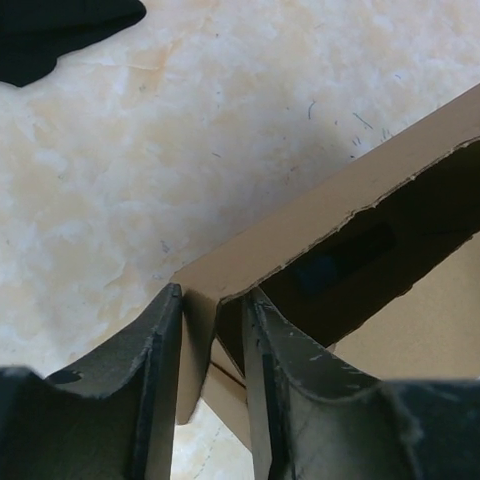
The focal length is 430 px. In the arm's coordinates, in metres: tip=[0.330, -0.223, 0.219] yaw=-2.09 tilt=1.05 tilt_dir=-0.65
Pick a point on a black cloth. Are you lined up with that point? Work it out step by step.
Black cloth: at (0, 40)
Going straight down, the gripper lands at: (212, 296)
Error right in the image: about -0.126 m
Error up in the image: about 0.198 m
Image right, in the arm's axes = (cos(yaw), sin(yaw)) = (cos(-2.09), sin(-2.09)) = (-0.496, -0.868)
Image up, in the arm's axes = (-sin(yaw), cos(yaw)) = (0.868, -0.496)
Move = error right * image right + error up * image up = -0.126 * (-0.496, -0.868) + 0.198 * (0.868, -0.496) = (0.234, 0.011) m
Target = tip + move = (0.330, -0.223) + (0.234, 0.011) = (0.564, -0.212) m
Length of the move = sqrt(0.234^2 + 0.011^2) = 0.234 m
Lined up (within 0.02 m)? 0.234 >= 0.02, so no
